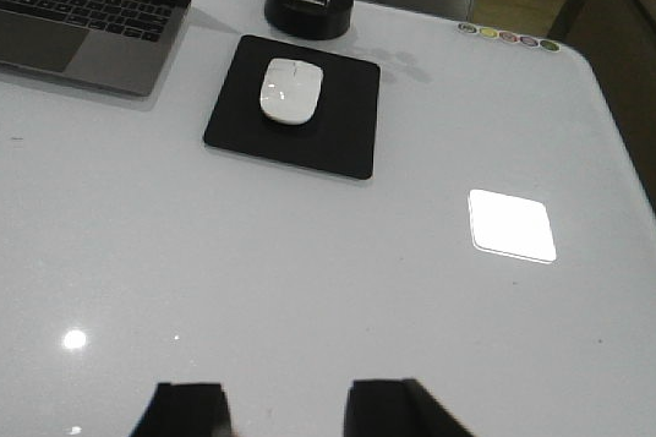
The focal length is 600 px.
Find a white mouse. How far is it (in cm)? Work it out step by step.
Position in the image: (293, 81)
Opposite edges: (262, 84), (317, 98)
Apparent size = sqrt((317 - 262)**2 + (98 - 84)**2) = 57 px
Physical size ~ 5.8 cm
Depth = focal length * physical size / apparent size = 600 * 5.8 / 57 = 61.1 cm
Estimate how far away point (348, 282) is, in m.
0.485
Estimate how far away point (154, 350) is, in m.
0.417
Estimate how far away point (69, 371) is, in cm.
39.8
